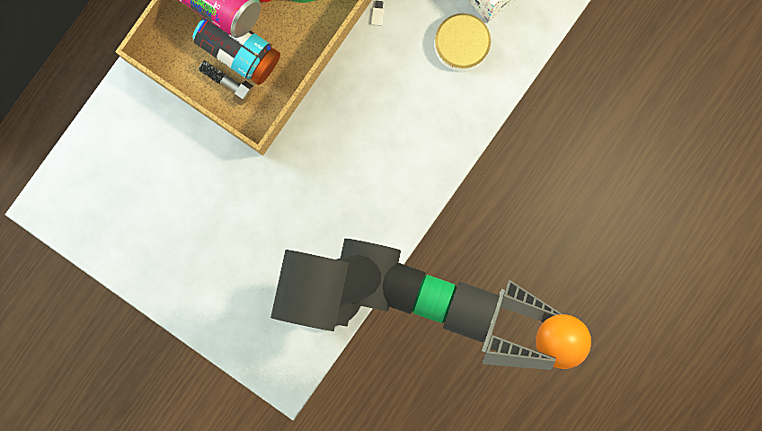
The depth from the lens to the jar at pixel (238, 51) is seven feet.
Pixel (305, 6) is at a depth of seven feet.
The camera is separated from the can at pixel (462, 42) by seven feet.
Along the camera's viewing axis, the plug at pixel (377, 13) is seven feet out.
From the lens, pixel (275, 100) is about seven feet away.
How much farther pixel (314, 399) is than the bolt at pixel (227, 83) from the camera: three feet.
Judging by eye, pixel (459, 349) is ten feet from the camera.
